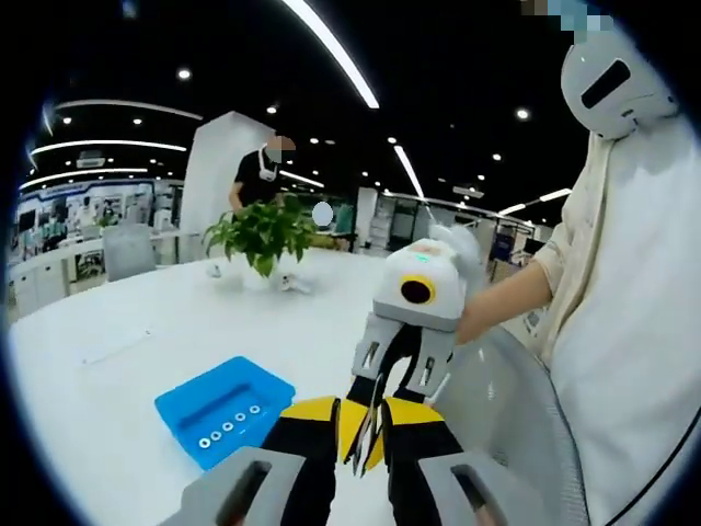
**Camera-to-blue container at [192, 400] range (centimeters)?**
22.2cm.

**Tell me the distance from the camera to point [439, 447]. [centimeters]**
6.1cm.

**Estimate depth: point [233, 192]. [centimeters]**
134.7cm.

